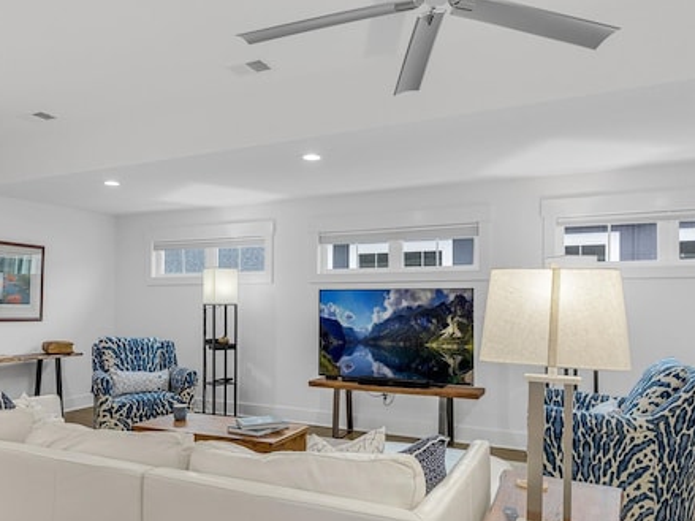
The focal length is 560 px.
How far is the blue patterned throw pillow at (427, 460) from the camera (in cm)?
190.2
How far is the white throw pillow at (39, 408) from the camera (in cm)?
325.5
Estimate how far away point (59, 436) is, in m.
2.21
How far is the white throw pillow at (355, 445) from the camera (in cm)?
199.8
